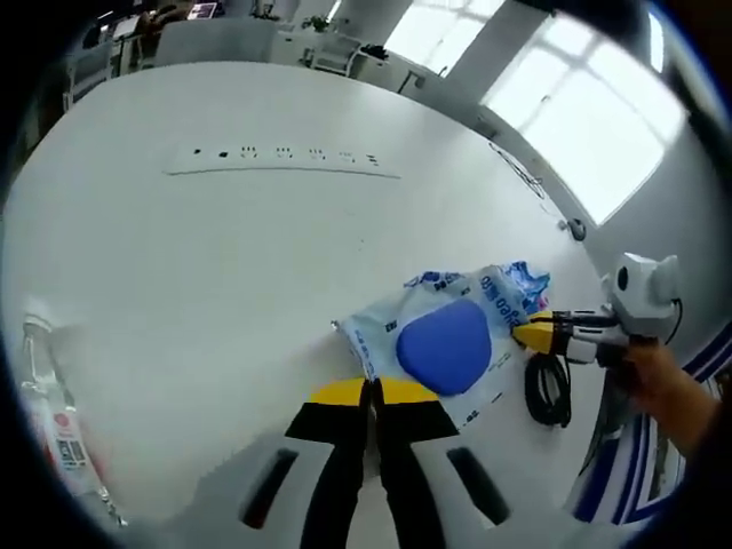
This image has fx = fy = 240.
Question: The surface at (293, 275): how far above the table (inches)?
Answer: 0 inches

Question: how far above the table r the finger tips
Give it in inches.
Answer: 1 inch

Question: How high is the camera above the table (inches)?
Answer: 6 inches

